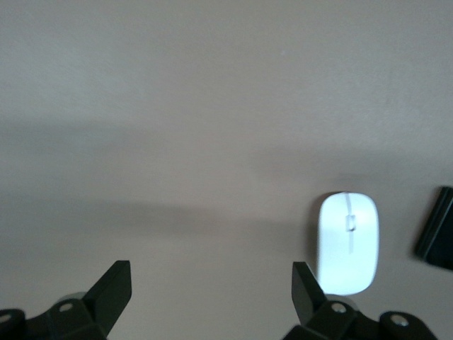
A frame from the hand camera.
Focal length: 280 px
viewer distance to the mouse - 10.2 inches
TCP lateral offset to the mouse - 4.8 inches to the right
